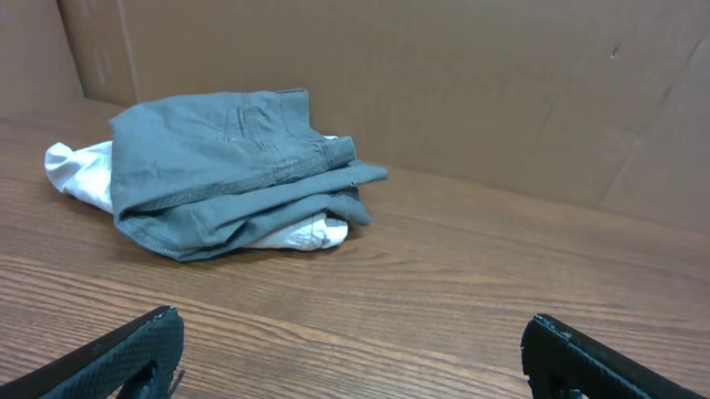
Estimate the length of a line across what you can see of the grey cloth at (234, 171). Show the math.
Physical size ≈ 25.5 cm
Opposite edges: (110, 188), (354, 155)
Apparent size = √((354 − 110)² + (188 − 155)²) = 246 px
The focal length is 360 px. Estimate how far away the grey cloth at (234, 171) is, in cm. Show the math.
Distance = focal length × physical size / apparent size = 360 × 25.5 / 246 = 37.3 cm
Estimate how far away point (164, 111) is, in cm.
45.2
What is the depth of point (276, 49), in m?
0.550
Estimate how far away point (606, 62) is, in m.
0.498
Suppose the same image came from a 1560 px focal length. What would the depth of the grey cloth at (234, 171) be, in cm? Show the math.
Distance = focal length × physical size / apparent size = 1560 × 25.5 / 246 = 161.7 cm
